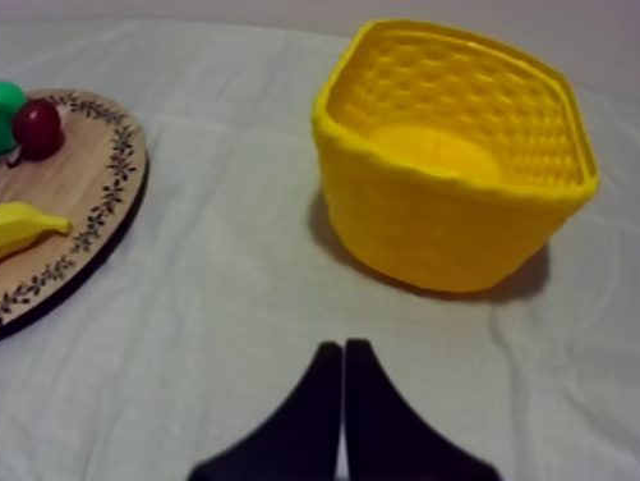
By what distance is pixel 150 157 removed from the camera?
16.11 inches

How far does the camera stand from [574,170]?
0.303 meters

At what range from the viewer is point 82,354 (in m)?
0.276

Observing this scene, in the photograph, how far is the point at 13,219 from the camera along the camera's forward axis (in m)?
0.310

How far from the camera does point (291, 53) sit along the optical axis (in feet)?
1.855

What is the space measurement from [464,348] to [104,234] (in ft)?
0.846

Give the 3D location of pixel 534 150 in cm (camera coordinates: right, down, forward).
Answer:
(18.0, -7.7, 38.7)

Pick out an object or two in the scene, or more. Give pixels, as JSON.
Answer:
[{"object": "basket", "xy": [456, 166]}]

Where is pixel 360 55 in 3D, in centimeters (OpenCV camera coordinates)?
(3.0, -14.5, 37.1)

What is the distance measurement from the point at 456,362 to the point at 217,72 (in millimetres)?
395

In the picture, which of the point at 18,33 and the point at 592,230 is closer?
the point at 592,230

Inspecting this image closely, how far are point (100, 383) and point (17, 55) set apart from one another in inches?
19.72

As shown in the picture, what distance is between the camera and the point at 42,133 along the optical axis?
1.247ft

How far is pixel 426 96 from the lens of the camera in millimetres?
444

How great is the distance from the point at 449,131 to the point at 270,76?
0.662 feet

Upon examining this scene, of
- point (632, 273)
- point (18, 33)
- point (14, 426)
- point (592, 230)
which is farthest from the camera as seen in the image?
point (18, 33)

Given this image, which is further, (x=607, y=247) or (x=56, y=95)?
(x=56, y=95)

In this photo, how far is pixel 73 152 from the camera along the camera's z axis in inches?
15.76
